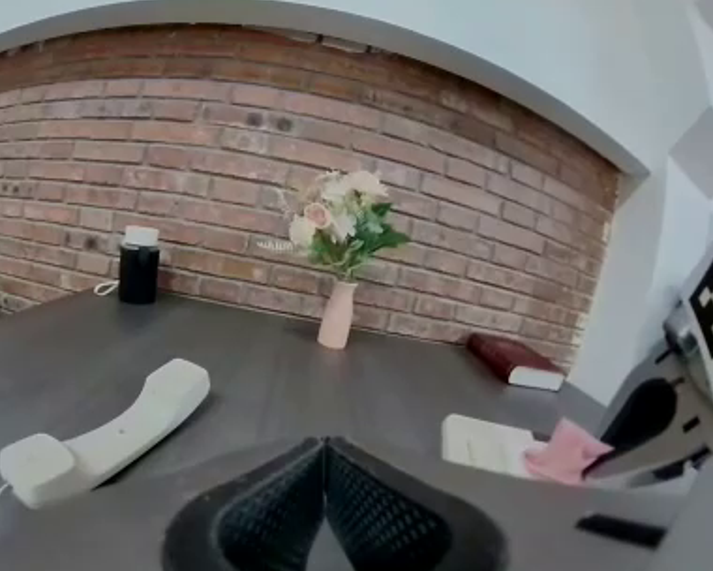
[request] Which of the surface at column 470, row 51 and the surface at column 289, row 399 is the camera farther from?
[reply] surface at column 470, row 51
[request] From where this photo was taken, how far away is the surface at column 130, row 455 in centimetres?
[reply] 16.0
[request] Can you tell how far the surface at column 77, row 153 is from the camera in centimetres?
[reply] 50.1
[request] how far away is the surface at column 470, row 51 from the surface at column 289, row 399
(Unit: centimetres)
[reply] 75.6
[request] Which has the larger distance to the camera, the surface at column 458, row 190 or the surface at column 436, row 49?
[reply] surface at column 458, row 190
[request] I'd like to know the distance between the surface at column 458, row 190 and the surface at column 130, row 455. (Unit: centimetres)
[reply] 79.2
